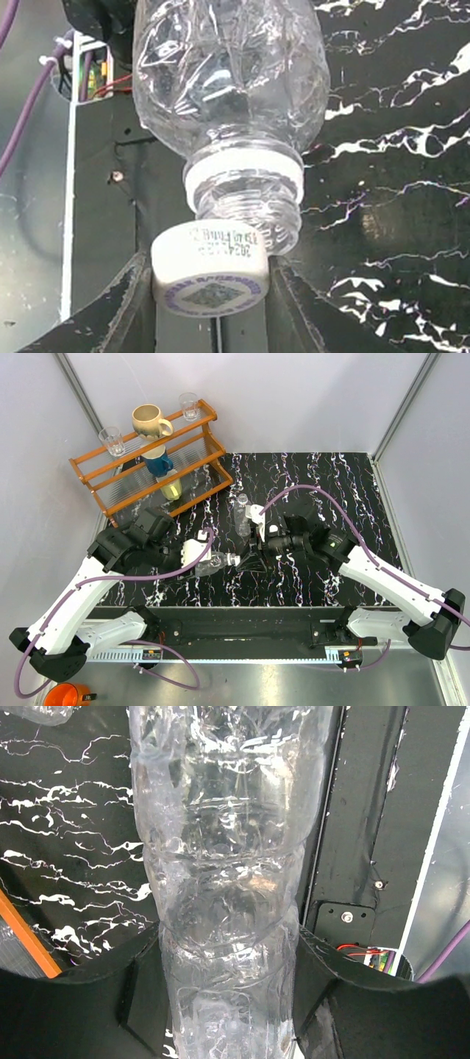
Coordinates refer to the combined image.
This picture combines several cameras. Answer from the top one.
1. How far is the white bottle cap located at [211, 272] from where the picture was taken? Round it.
Around 12 cm
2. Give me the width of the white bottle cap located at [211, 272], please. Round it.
Around 3 cm
